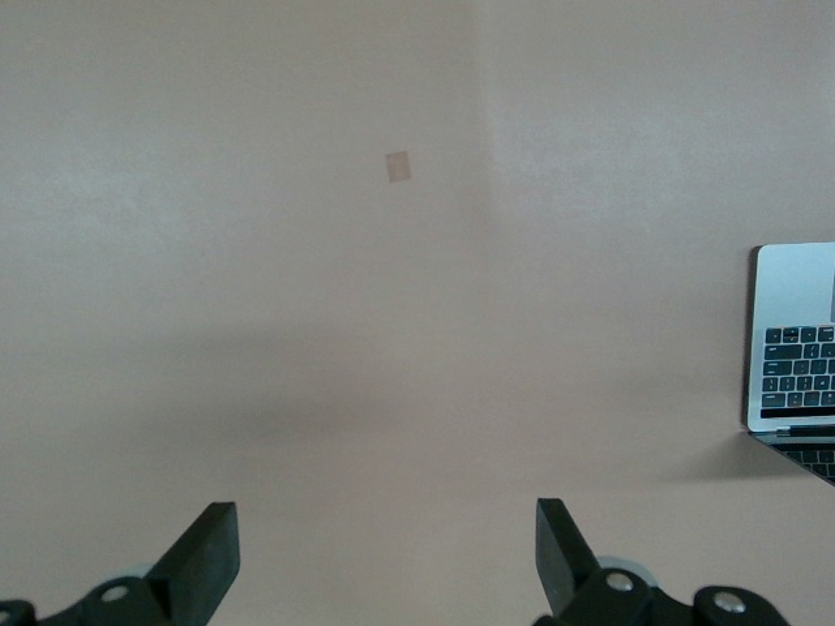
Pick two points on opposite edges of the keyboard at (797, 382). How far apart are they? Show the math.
Actual span ~ 10.1 cm
Edge pixels: (797, 326), (797, 415)
Apparent span = 415 - 326 = 89 px
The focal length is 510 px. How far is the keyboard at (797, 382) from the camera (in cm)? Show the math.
Depth = focal length * actual span / apparent span = 510 * 10.1 / 89 = 57.9 cm
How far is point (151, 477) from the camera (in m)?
0.59
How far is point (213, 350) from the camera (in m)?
0.56
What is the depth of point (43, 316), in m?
0.56
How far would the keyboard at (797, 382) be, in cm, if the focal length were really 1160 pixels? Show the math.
Depth = focal length * actual span / apparent span = 1160 * 10.1 / 89 = 131.6 cm
